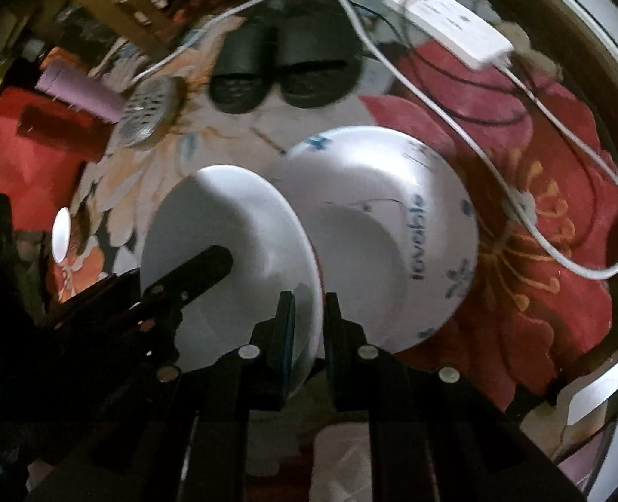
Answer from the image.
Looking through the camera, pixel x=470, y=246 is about seventeen centimetres away.
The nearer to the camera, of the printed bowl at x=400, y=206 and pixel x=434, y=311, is pixel x=434, y=311.
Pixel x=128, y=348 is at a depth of eight centimetres.
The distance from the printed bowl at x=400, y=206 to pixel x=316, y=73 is nineteen centimetres.
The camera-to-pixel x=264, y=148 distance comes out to twenty-nine centimetres.
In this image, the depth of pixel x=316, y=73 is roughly twenty-six centimetres.
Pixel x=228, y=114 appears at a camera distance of thirty-one centimetres.
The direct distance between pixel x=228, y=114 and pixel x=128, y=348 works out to thirty-two centimetres.
